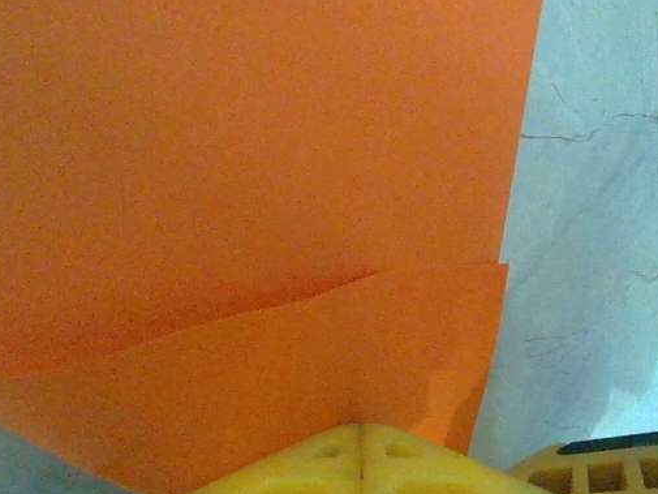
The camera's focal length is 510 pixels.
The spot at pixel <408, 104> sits 84 mm from the camera.
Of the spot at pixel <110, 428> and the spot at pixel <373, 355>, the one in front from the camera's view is the spot at pixel <110, 428>.
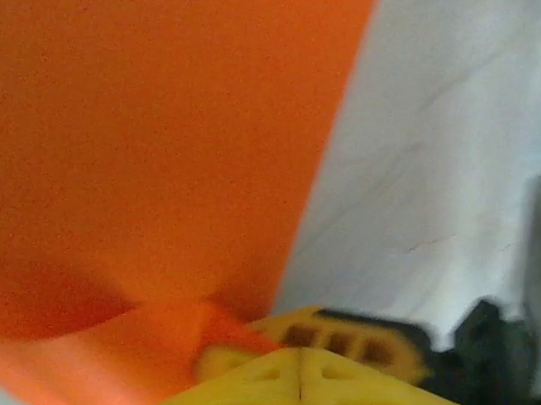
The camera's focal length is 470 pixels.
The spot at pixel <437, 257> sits 247 mm from the camera.
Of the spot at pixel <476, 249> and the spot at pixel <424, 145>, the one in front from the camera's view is the spot at pixel <424, 145>.
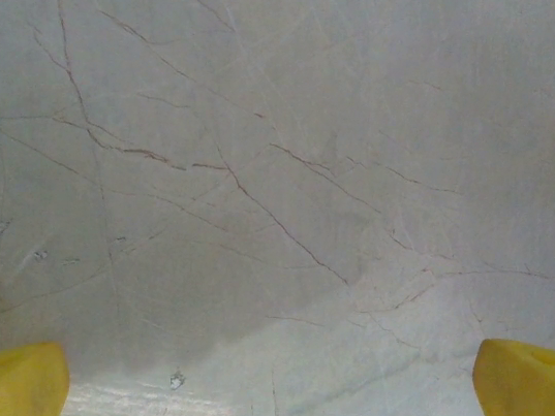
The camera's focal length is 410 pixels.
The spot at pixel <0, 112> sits 84 mm from the camera.
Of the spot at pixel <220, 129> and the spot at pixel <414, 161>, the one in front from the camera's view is the spot at pixel <220, 129>.
